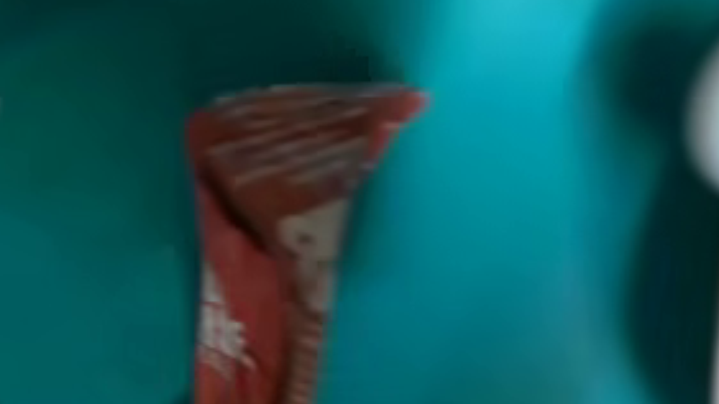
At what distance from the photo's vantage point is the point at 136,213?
12.2 cm

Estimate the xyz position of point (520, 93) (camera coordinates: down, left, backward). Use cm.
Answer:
(-1.5, -2.1, -11.8)

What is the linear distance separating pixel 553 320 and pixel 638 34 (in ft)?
0.143

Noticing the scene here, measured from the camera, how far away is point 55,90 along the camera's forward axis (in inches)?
4.52

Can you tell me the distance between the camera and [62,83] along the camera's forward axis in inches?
4.51

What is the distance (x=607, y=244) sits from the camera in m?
0.127

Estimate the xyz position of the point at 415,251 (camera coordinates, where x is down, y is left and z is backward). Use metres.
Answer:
(0.008, -0.008, -0.126)

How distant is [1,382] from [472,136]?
8.7cm

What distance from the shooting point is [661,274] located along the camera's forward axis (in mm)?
129

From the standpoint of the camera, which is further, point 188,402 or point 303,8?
point 188,402

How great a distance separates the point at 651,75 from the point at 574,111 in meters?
0.010

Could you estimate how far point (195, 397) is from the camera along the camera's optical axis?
0.422ft

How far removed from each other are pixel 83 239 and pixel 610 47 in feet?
0.261

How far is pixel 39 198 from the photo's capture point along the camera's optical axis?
0.121m

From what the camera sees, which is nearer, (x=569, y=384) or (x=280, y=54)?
(x=280, y=54)

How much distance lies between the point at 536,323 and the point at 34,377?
3.22 inches

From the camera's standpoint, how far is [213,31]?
113 mm

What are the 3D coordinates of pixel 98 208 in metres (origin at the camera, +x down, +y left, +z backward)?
(0.001, 0.040, -0.122)

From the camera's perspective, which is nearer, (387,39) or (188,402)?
(387,39)

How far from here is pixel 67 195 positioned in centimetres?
12.1

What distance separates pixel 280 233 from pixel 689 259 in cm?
6.5
